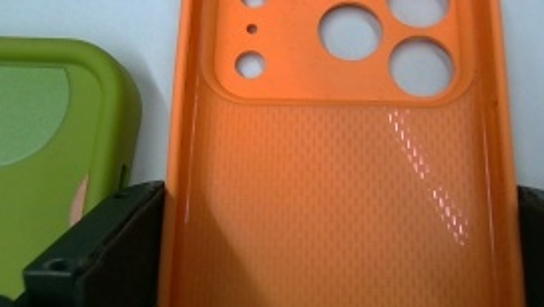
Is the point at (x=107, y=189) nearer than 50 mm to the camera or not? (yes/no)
no
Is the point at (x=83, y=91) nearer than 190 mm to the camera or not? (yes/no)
yes
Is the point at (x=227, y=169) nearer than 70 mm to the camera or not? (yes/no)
no
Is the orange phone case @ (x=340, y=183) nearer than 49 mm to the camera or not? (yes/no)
no
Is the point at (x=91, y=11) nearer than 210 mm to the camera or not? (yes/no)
yes
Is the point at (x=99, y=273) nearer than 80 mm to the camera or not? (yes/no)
yes
